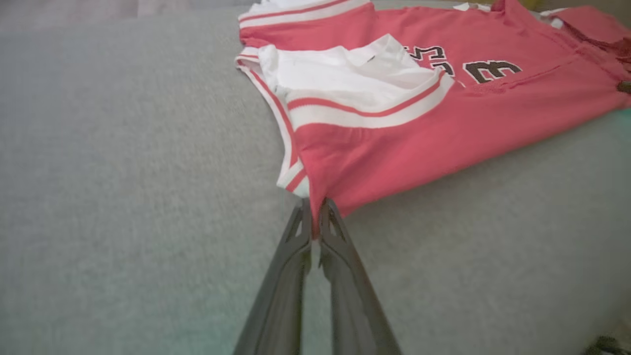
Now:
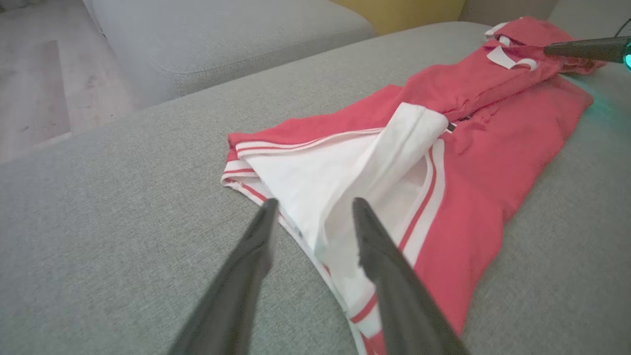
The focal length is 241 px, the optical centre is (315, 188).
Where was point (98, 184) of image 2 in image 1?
[154, 37]
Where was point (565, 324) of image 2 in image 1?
[508, 224]
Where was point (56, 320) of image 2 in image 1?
[101, 101]
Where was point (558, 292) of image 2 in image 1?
[512, 200]
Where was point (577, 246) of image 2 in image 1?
[550, 180]
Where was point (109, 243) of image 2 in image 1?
[152, 69]
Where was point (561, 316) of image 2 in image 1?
[507, 217]
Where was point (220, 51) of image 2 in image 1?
out of view
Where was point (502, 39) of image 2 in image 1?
[555, 21]
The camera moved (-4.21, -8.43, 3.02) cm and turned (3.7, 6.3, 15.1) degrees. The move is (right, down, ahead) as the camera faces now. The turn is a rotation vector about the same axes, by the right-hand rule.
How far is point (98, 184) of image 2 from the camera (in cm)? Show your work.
In image 1: (154, 37)
Lens distortion: too large to triangulate
Depth by eye ~ 19.2 cm
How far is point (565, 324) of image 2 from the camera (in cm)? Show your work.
In image 1: (508, 224)
Lens distortion: too large to triangulate
Depth by eye ~ 14.2 cm
